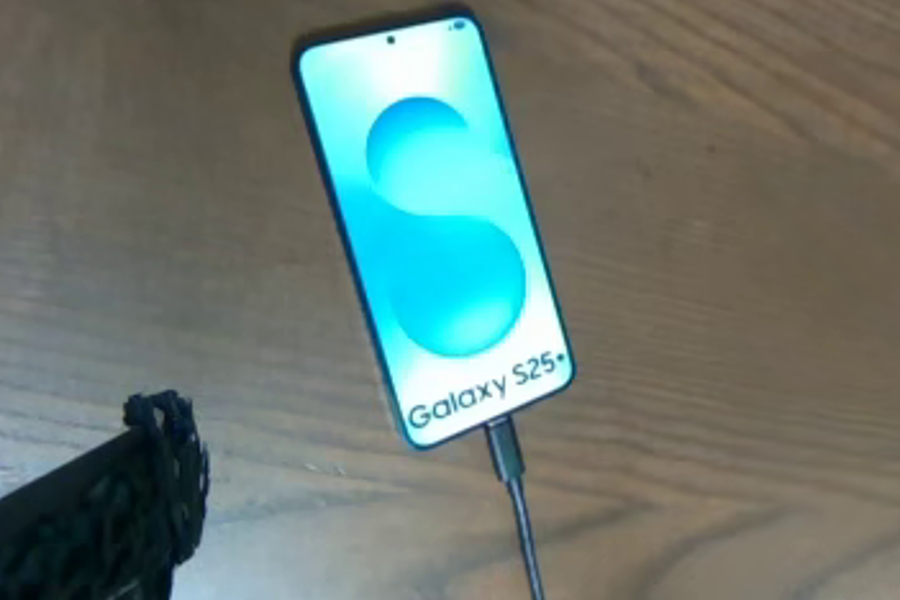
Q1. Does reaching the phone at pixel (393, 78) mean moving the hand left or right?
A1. left

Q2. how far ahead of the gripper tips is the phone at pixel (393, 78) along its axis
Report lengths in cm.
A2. 22.6

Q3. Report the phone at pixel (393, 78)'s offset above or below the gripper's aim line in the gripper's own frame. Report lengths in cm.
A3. 2.9 down

